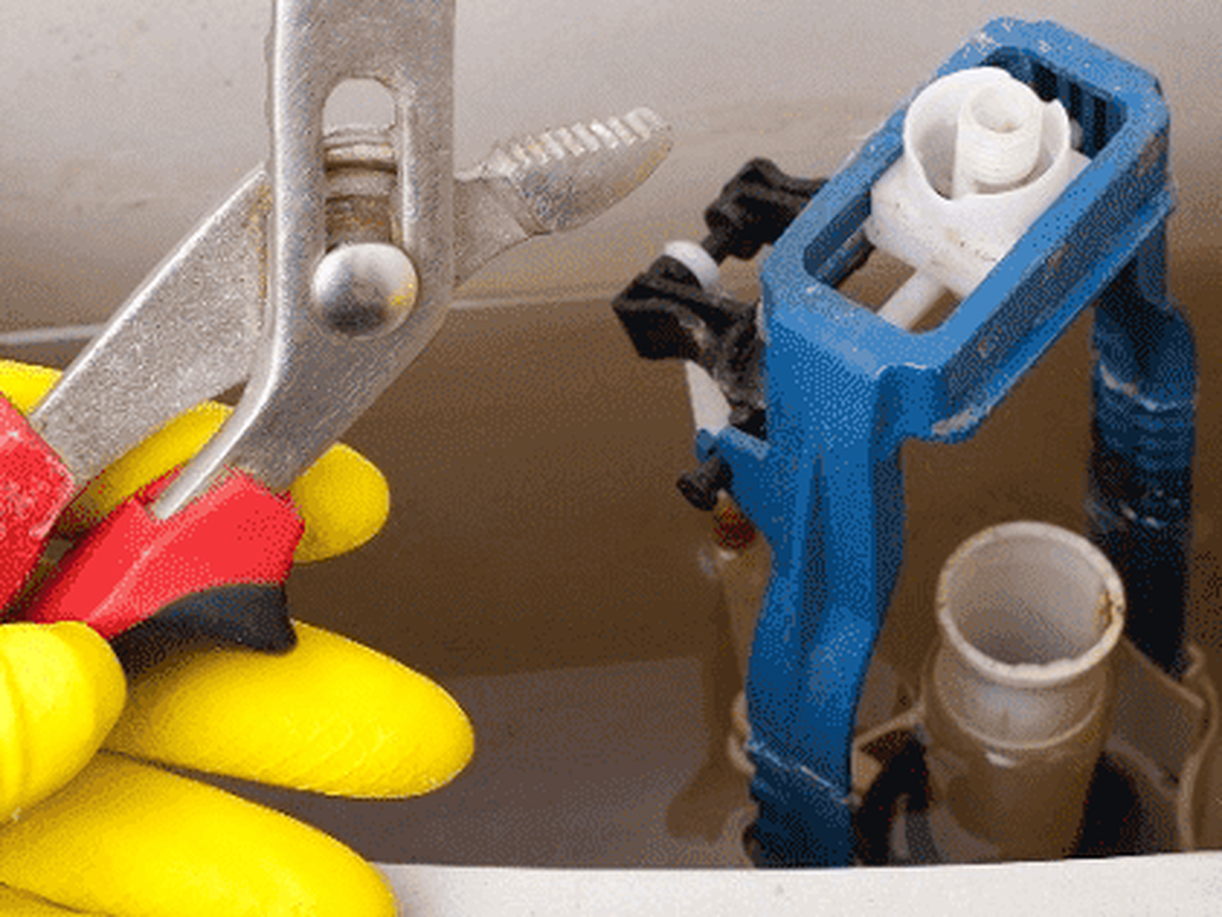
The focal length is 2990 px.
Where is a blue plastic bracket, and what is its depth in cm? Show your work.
Pixel: (950, 399)
Endpoints: (753, 851), (1136, 68)
Apparent size = √((1136 - 753)² + (851 - 68)²) = 872 px
Actual size ≈ 15.5 cm
Depth = focal length · actual size / apparent size = 2990 · 15.5 / 872 = 53.1 cm
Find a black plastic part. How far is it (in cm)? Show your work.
Pixel: (715, 311)
Endpoints: (683, 497), (750, 161)
Apparent size = √((750 - 683)² + (497 - 161)²) = 343 px
Actual size ≈ 6.2 cm
Depth = focal length · actual size / apparent size = 2990 · 6.2 / 343 = 54.0 cm
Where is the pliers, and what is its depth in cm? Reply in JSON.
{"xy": [169, 349], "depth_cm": 45.6}
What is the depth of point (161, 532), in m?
0.446
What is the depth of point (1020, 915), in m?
0.437
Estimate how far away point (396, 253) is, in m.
0.454
